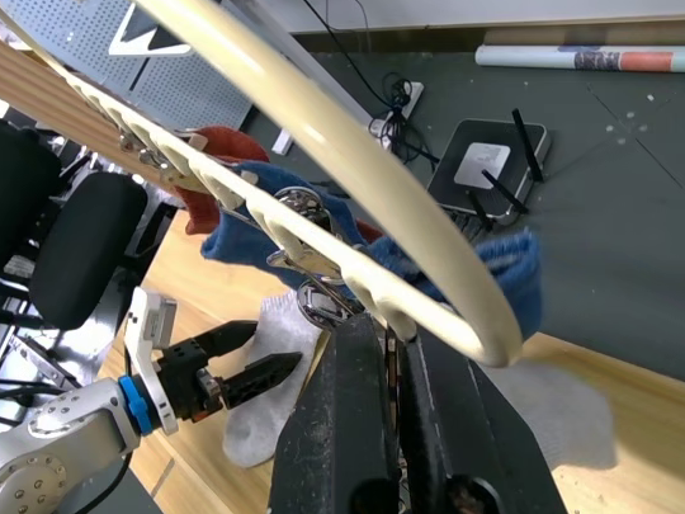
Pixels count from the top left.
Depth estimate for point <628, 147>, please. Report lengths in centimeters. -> 102.7cm.
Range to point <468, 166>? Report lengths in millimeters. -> 1187mm.
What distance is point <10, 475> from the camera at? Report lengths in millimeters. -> 297mm.
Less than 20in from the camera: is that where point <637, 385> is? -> Yes.
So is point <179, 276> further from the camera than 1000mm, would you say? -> No.
